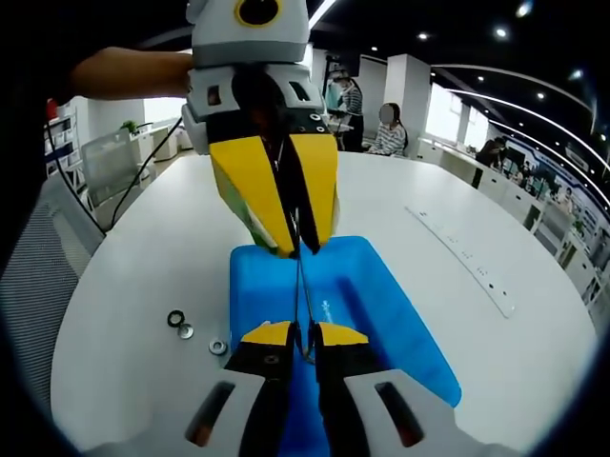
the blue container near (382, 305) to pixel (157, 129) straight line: 439.4 cm
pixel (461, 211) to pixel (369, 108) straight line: 424.9 cm
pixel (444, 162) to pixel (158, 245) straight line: 320.6 cm
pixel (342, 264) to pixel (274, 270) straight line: 6.5 cm
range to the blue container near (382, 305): 14.8 cm
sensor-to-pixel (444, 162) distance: 229.2 cm
